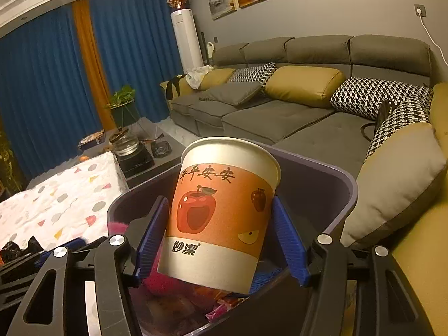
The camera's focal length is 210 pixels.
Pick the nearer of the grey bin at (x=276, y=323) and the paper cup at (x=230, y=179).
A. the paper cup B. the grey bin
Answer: A
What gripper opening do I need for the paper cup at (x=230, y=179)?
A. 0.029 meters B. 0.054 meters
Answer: B
